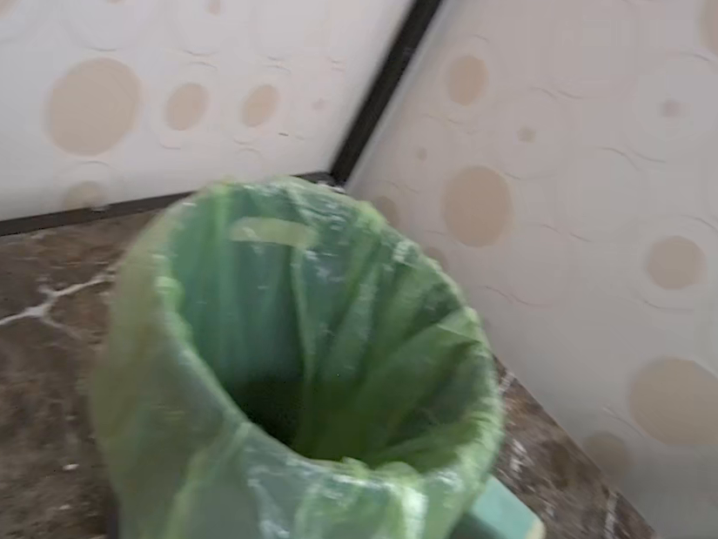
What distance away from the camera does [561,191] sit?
776 mm

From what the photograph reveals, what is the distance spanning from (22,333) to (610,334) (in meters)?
0.671

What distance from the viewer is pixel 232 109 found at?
0.725m

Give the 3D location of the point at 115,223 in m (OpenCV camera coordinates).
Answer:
(-0.272, -0.046, 0.625)

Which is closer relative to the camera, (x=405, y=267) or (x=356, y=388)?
(x=405, y=267)

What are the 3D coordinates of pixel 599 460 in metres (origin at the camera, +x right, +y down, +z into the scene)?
(0.316, 0.242, 0.803)

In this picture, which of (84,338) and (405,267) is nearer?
(405,267)

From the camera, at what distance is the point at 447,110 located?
0.854 m

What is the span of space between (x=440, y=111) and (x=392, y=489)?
691 millimetres

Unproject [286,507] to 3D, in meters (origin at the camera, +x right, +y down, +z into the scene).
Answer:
(-0.030, 0.089, 0.224)

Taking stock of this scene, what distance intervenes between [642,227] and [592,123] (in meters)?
0.129

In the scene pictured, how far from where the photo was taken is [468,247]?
34.34 inches

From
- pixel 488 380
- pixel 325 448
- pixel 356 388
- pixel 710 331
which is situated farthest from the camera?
pixel 710 331

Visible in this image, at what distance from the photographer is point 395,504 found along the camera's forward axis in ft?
0.797

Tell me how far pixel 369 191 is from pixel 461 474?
72.6 centimetres

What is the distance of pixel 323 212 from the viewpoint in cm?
37.6

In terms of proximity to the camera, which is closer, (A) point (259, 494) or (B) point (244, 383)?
(A) point (259, 494)

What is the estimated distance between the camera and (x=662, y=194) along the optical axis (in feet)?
2.316

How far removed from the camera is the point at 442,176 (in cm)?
87.7

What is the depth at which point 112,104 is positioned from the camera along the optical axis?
23.52 inches

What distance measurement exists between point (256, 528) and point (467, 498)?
104 millimetres

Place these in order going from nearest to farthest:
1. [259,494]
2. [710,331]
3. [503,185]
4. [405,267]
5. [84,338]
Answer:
[259,494] → [405,267] → [84,338] → [710,331] → [503,185]

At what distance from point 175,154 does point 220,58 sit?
12.1cm
